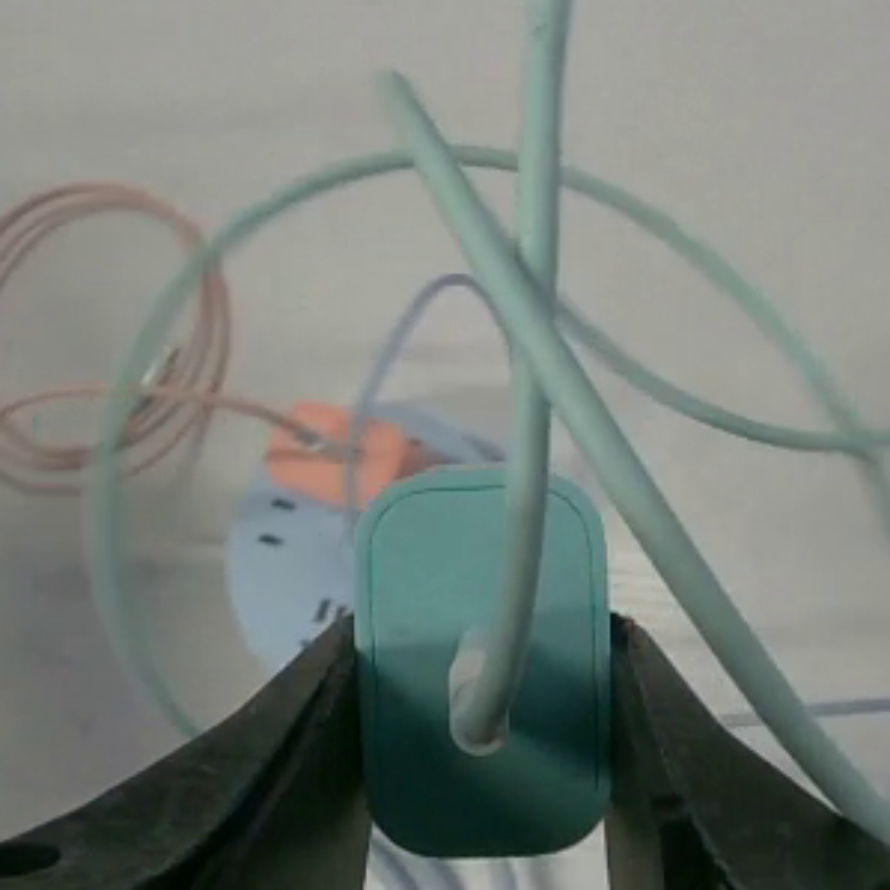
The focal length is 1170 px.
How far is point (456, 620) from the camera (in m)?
0.13
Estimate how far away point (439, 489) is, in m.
0.13
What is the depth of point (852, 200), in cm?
39.4
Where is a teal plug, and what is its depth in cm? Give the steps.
Pixel: (525, 793)
Edge pixels: (361, 662), (608, 662)
Span in pixels = 608 - 361 = 247 px
Physical span ~ 2.7 cm
Distance from the camera = focal length * physical span / span in pixels = 1170 * 2.7 / 247 = 12.8 cm
